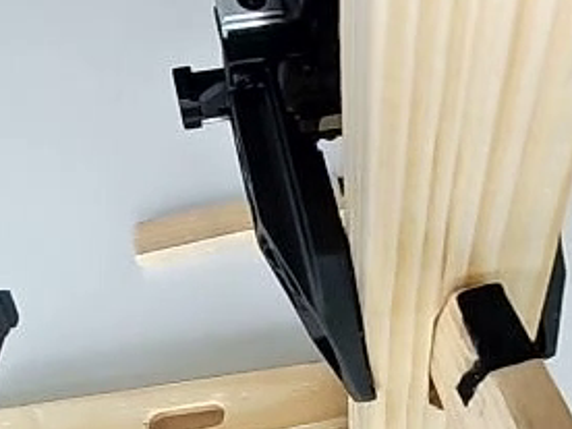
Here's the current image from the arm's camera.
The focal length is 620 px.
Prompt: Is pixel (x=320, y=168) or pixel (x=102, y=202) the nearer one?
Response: pixel (x=320, y=168)

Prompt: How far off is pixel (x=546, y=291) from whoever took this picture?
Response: 5.4 inches

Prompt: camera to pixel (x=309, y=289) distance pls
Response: 5.3 inches

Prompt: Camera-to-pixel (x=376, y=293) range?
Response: 4.7 inches

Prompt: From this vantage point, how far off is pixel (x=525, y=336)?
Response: 4.3 inches

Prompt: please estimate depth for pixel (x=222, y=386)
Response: 9.9 inches

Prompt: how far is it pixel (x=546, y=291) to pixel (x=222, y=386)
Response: 6.0 inches

